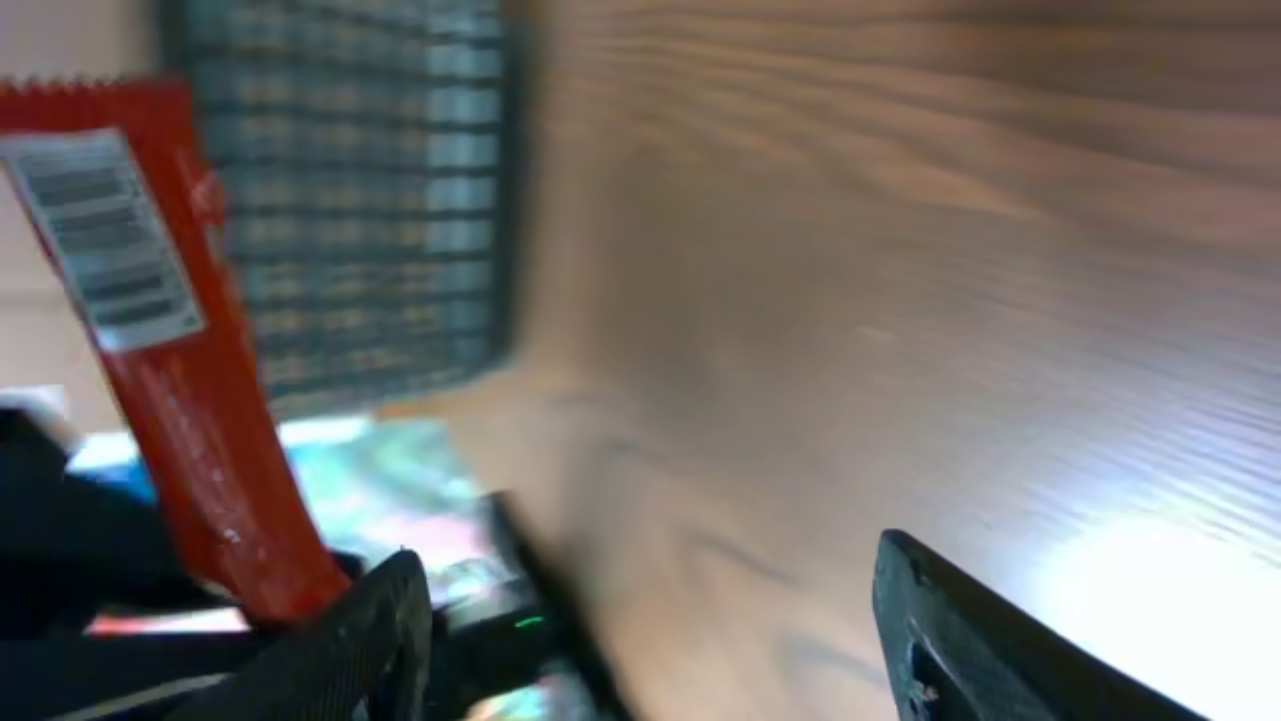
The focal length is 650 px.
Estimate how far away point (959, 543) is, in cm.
22.7
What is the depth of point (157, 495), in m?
0.134
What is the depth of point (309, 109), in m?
0.474
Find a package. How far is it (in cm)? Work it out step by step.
Pixel: (105, 167)
Opposite edges: (80, 84), (253, 617)
Span in pixels = √((253 - 80)² + (617 - 84)²) = 560 px
True span ≈ 10.3 cm
Depth = focal length · true span / span in pixels = 650 · 10.3 / 560 = 12.0 cm
